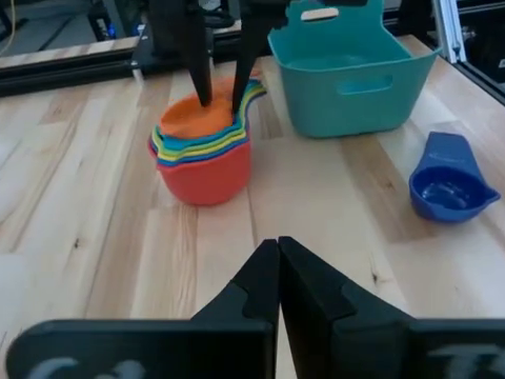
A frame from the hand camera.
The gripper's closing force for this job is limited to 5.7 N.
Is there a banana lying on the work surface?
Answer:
No, there is no banana on the work surface.
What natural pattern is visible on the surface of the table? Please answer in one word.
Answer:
Woodgrain
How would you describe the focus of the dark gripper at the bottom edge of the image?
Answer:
The gripper at the bottom edge appears somewhat soft and blurred.
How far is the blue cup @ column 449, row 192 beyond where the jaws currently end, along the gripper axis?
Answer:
About 5.7in.
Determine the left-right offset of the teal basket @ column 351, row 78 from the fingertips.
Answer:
Roughly 3.1in to the right.
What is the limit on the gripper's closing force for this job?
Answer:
5.7 N
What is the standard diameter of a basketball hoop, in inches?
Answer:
18 inches
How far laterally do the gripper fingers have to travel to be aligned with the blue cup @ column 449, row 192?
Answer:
That's 5.7in to the right.
